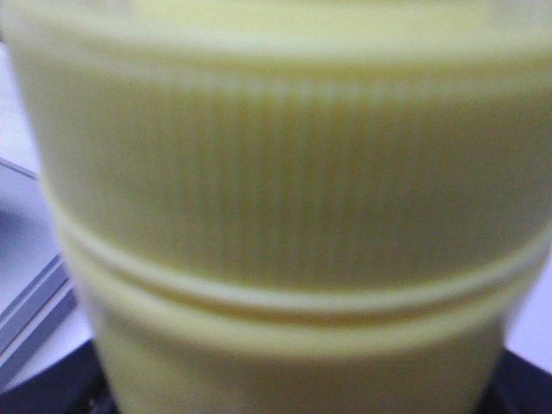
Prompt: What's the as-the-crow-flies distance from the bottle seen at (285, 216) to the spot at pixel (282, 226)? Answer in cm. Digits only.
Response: 0.3

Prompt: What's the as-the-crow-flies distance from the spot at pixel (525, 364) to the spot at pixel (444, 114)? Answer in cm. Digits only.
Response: 7.6

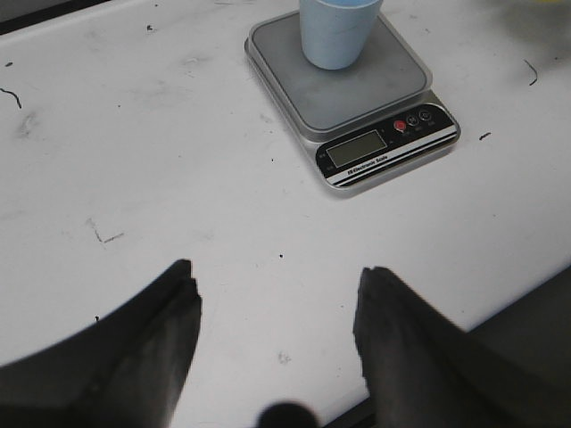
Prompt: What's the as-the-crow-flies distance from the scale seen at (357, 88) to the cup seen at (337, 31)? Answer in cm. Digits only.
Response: 6.3

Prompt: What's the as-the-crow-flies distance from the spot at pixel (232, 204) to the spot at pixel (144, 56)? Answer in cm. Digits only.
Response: 20.1

